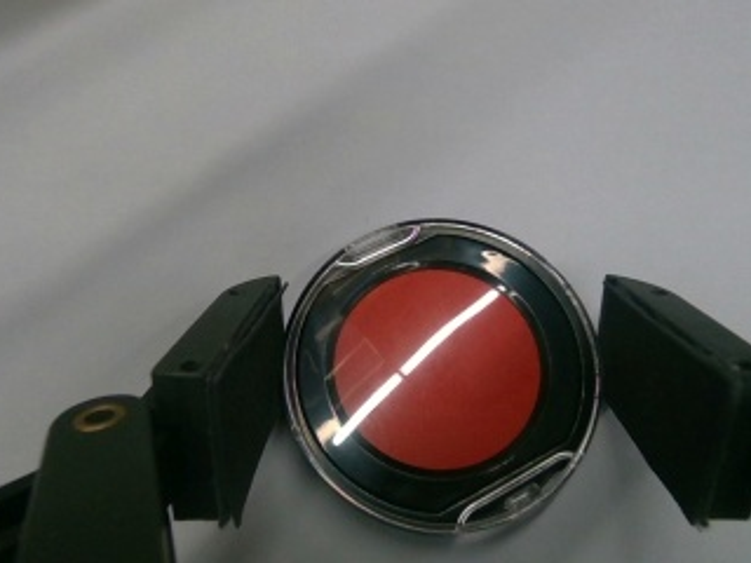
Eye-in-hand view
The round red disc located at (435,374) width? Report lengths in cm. About 3.4 cm.
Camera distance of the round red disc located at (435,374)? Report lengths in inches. About 3.3 in.
